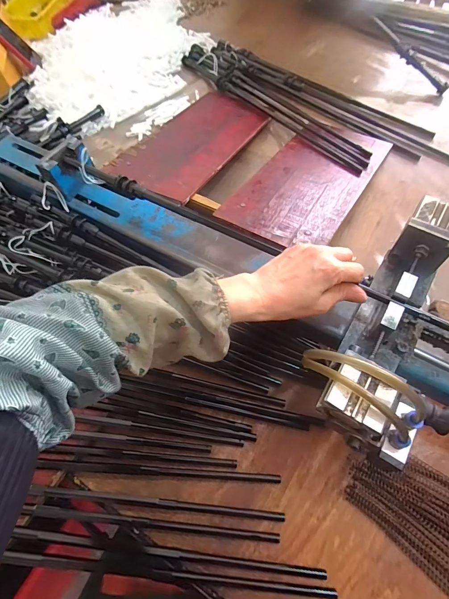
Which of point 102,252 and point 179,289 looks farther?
point 102,252

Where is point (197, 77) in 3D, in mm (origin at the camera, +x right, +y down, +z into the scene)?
(-64, -534, 797)

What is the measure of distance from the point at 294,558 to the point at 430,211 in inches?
16.22

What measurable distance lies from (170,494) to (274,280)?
11.32 inches

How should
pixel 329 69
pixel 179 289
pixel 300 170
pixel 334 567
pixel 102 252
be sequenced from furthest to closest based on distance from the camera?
pixel 329 69 > pixel 300 170 > pixel 102 252 > pixel 334 567 > pixel 179 289

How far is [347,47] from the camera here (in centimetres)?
79.7

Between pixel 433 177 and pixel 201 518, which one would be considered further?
pixel 433 177

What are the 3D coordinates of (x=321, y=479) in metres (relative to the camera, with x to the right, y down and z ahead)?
(0.116, 0.215, 0.396)

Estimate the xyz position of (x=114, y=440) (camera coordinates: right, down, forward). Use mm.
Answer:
(-138, 177, 416)

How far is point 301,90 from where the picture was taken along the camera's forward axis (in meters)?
0.734

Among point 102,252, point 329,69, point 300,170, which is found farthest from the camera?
point 329,69

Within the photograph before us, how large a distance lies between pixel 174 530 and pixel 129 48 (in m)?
1.012

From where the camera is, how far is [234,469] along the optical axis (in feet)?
1.331

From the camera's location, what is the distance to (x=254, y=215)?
496mm

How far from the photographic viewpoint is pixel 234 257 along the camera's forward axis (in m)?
0.448

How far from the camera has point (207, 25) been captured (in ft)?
2.979

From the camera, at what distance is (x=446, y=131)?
65.1 cm

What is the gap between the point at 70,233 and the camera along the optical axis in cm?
50.3

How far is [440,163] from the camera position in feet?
2.027

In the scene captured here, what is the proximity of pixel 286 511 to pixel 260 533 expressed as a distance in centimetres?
3.7

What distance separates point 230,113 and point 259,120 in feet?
0.208

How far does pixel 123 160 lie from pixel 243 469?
1.699 ft
